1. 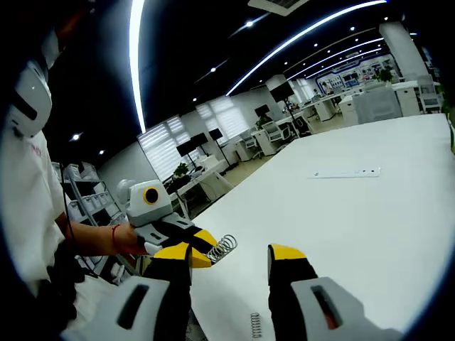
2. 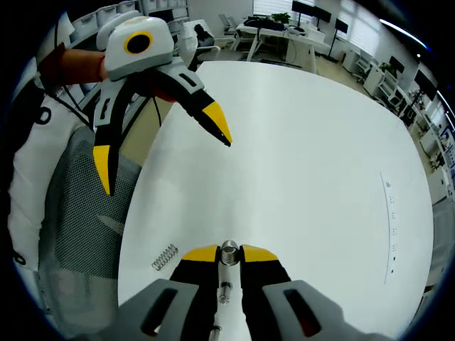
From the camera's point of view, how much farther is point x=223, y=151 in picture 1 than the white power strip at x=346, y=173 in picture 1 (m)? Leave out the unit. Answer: 4.76
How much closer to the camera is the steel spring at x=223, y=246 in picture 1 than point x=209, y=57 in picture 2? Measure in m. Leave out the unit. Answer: 1.14
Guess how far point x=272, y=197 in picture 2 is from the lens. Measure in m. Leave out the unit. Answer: 0.23
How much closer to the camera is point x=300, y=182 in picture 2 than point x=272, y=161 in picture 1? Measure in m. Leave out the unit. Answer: 0.72
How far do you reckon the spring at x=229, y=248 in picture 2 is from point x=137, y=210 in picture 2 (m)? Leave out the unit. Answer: 0.21
